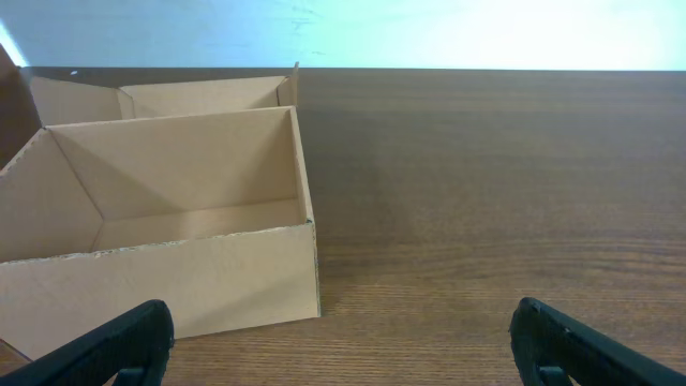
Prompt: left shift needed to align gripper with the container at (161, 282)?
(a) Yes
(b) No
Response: (a)

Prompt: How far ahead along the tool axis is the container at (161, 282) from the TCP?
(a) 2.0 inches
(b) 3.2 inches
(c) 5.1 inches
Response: (b)

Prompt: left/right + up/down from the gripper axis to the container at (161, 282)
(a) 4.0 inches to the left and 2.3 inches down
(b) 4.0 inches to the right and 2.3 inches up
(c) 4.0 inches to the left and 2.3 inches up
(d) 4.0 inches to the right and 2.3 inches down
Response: (a)

